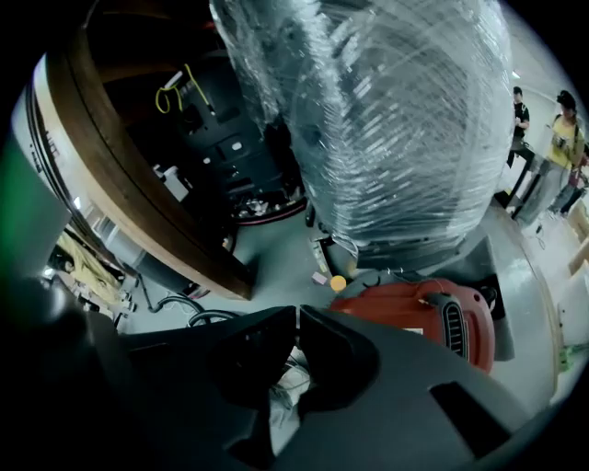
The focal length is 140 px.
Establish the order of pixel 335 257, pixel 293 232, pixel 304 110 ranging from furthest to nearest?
pixel 293 232 > pixel 335 257 > pixel 304 110

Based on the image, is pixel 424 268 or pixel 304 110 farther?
pixel 424 268

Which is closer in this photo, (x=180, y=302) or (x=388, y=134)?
(x=388, y=134)

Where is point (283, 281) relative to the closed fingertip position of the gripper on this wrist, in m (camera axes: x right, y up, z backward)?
(-0.056, -0.189, -0.598)

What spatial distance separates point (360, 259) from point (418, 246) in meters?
0.209

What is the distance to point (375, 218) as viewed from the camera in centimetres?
30.8

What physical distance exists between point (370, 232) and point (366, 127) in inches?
9.96

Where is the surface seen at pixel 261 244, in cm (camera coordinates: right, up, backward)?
(-22.2, -5.6, -89.1)

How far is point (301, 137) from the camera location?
12.02 inches

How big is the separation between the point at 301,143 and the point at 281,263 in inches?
23.87

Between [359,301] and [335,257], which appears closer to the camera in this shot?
[359,301]

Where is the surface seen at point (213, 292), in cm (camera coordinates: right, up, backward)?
(-51.8, -35.9, -76.2)

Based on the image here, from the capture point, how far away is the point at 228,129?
58.1cm

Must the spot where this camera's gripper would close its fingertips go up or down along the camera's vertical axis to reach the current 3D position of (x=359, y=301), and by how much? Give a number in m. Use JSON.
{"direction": "down", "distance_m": 0.045}

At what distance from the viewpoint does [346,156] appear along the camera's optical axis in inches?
8.84

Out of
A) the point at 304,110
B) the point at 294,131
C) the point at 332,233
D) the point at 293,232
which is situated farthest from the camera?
the point at 293,232

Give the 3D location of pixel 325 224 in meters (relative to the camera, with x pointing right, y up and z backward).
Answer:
(0.101, 0.037, -0.472)

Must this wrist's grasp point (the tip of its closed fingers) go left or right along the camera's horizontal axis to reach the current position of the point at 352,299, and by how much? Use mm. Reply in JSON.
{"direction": "right", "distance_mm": 95}

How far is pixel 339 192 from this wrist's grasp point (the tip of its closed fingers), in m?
0.264

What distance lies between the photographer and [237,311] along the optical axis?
66.4 centimetres

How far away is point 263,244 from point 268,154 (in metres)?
0.551

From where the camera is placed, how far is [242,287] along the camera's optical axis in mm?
658

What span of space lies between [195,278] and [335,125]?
650 mm

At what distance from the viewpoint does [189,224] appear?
430 millimetres

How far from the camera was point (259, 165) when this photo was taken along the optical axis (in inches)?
29.95

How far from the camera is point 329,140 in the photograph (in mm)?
221

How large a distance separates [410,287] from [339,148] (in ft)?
0.855
